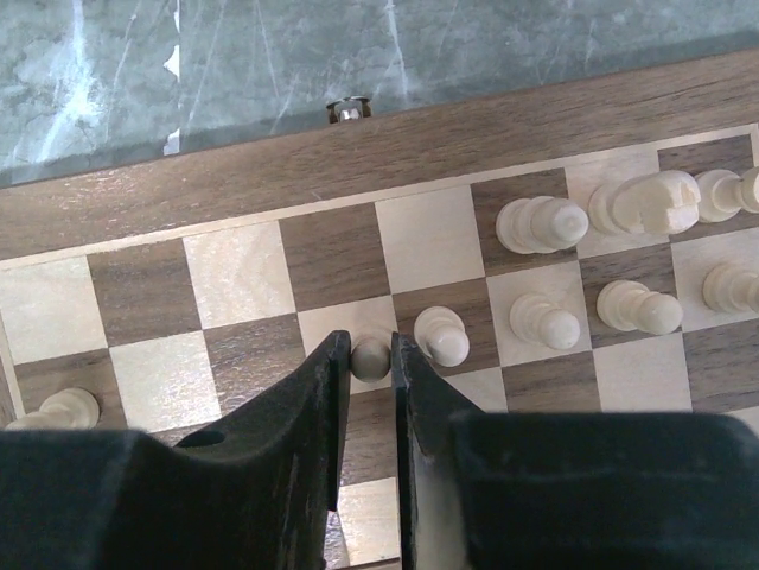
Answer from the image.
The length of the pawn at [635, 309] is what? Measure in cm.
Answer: I make the pawn at [635, 309] about 3 centimeters.
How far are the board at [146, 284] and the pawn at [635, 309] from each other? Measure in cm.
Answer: Roughly 15 centimeters.
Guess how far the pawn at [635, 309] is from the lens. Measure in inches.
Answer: It's about 6 inches away.
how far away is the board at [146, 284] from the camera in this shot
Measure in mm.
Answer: 162 millimeters, roughly.
